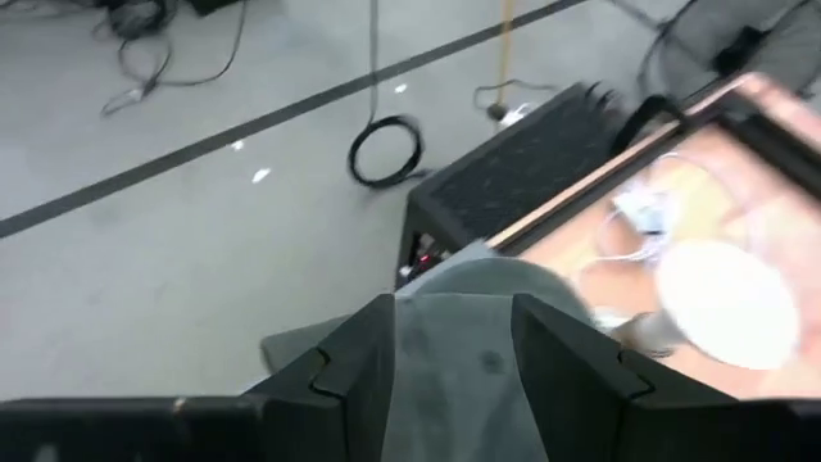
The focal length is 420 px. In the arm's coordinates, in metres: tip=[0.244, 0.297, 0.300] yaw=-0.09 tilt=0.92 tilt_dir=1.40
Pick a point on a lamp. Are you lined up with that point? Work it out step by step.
Lamp: pixel (719, 306)
Going straight down, the gripper lands at: (390, 442)
Error right in the picture: about 0.211 m
Error up in the picture: about 0.067 m
Picture right, in the arm's axes = (cos(yaw), sin(yaw)) = (cos(-0.09), sin(-0.09)) = (0.996, -0.090)
Picture up, in the arm's axes = (-sin(yaw), cos(yaw)) = (0.090, 0.996)
Move = error right * picture right + error up * picture up = 0.211 * (0.996, -0.090) + 0.067 * (0.090, 0.996) = (0.216, 0.048) m
Goal = tip + move = (0.244, 0.297) + (0.216, 0.048) = (0.460, 0.345) m
Distance to move = sqrt(0.216^2 + 0.048^2) = 0.221 m
Lined up (within 0.02 m)? 0.221 >= 0.02, so no
